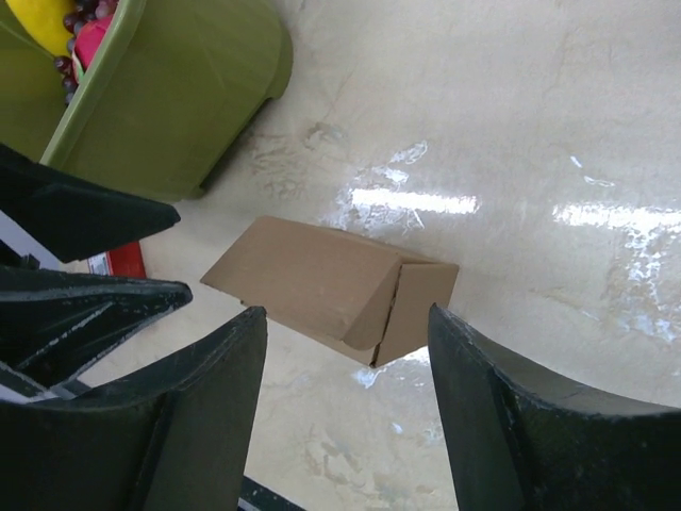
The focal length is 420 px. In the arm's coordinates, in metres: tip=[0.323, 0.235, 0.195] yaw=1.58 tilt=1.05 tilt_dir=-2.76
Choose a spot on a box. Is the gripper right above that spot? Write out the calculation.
Box: pixel (358, 293)
Spot straight below the gripper: (483, 299)
Error right in the picture: about -0.028 m
Error up in the picture: about 0.006 m
Picture right, in the arm's axes = (cos(yaw), sin(yaw)) = (cos(1.58), sin(1.58)) = (-0.009, 1.000)
Picture up, in the arm's axes = (-sin(yaw), cos(yaw)) = (-1.000, -0.009)
Move = error right * picture right + error up * picture up = -0.028 * (-0.009, 1.000) + 0.006 * (-1.000, -0.009) = (-0.006, -0.028) m
Goal = tip + move = (0.323, 0.235) + (-0.006, -0.028) = (0.317, 0.207) m
Distance to move = sqrt((-0.006)^2 + (-0.028)^2) = 0.029 m
Lined up (within 0.02 m)? 0.029 >= 0.02, so no
